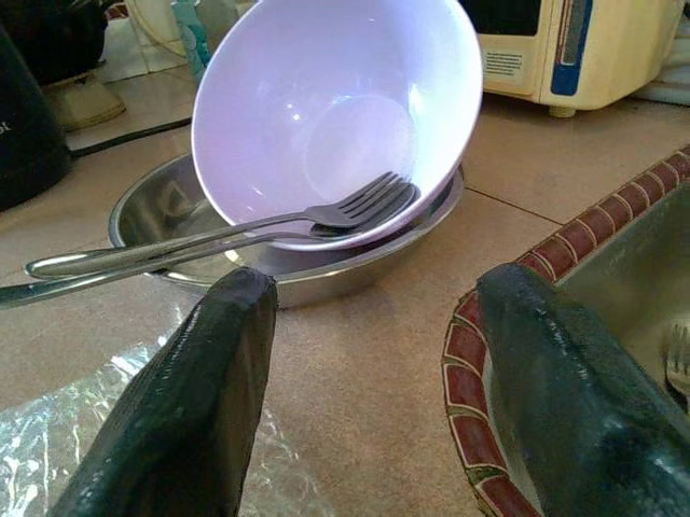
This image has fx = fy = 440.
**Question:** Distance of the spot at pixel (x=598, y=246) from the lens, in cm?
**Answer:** 21.8 centimetres.

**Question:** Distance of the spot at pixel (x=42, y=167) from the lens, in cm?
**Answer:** 33.2 centimetres.

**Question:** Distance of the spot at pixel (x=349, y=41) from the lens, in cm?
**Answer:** 22.9 centimetres.

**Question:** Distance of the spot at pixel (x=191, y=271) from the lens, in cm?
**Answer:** 21.4 centimetres.

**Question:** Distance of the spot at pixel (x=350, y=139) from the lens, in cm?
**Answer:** 24.0 centimetres.

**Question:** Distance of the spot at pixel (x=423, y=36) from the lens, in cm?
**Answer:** 20.1 centimetres.

